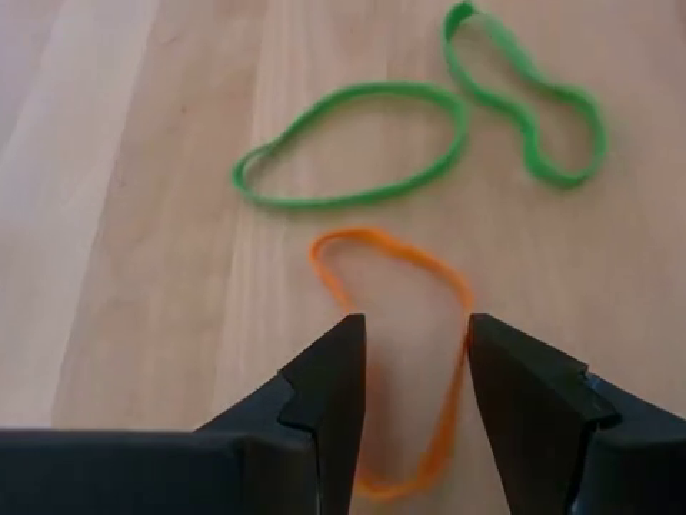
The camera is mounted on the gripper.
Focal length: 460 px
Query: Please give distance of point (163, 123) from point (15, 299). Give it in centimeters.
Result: 7.3 centimeters
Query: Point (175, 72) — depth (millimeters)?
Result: 175 millimeters
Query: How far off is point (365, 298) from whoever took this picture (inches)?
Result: 4.9 inches
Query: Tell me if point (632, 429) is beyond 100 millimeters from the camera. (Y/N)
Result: N
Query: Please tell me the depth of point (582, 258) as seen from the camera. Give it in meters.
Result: 0.115 meters
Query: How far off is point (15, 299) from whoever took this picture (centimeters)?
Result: 14.8 centimeters
